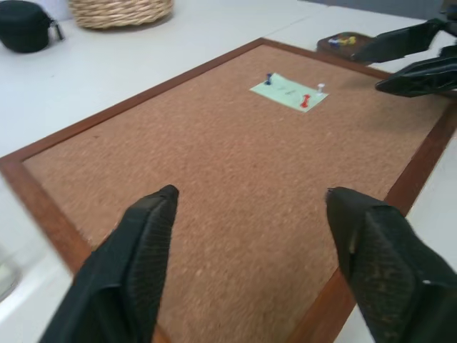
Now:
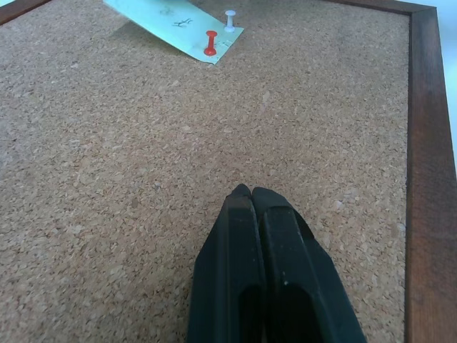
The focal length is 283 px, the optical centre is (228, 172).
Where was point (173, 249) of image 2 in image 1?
[268, 185]
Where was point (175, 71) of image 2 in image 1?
[282, 113]
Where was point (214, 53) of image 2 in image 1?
[306, 106]
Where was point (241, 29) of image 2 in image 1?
[326, 94]
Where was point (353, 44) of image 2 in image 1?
[397, 113]
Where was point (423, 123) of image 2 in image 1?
[418, 162]
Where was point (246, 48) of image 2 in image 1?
[326, 106]
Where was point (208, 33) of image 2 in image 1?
[304, 96]
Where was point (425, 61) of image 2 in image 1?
[443, 130]
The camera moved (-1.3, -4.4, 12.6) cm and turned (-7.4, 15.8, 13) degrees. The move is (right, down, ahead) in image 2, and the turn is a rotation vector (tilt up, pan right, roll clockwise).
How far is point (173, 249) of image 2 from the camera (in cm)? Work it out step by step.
In image 1: (268, 185)
Lens distortion: small
Corrected for the turn = (268, 185) rotated by (7.4, -15.8, -13) degrees = (188, 148)
Disparity in y = 148 - 249 = -101 px
Pixels from centre = 148 - 172 = -24 px
Depth = (focal length * move down - pixels from centre * move ahead) / disparity = (283 * (-4.4) - (-24) * 12.6) / (-101) = (-1245.2 - (-302.4)) / (-101) = -942.8 / (-101) = 9.3 cm
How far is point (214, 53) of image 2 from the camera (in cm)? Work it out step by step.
In image 1: (306, 106)
Lens distortion: small
Corrected for the turn = (306, 106) rotated by (7.4, -15.8, -13) degrees = (207, 61)
Disparity in y = 61 - 53 = 8 px, too small to triangulate
Depth ≈ 17.0 cm
